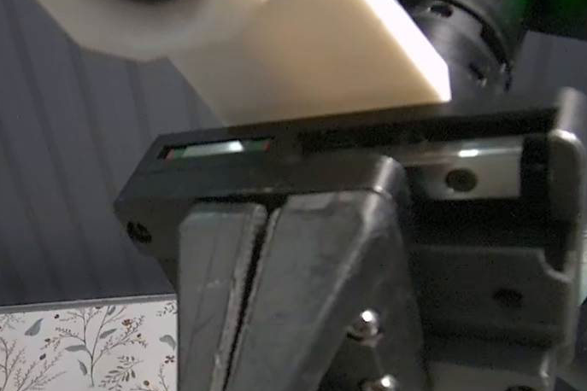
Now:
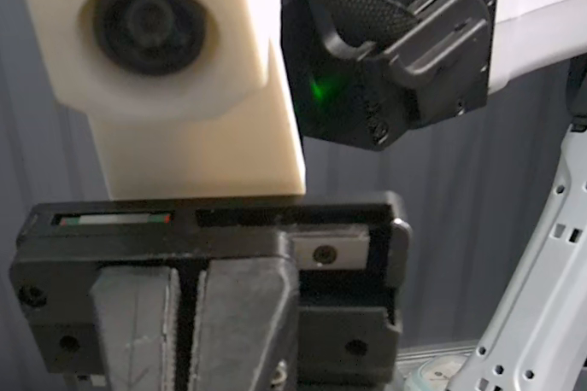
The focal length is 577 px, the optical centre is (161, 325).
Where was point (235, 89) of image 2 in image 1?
moved
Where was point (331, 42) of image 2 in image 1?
moved
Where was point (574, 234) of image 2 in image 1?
out of view
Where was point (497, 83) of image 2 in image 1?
moved
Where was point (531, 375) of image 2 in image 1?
out of view
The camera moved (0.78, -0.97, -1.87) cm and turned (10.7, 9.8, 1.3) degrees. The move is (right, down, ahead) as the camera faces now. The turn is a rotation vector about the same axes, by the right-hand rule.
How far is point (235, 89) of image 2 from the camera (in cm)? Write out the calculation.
In image 1: it moved, so can't triangulate
Estimated depth ~ 10.3 cm
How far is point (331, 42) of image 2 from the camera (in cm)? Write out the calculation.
In image 1: it moved, so can't triangulate
Estimated depth ~ 20.4 cm
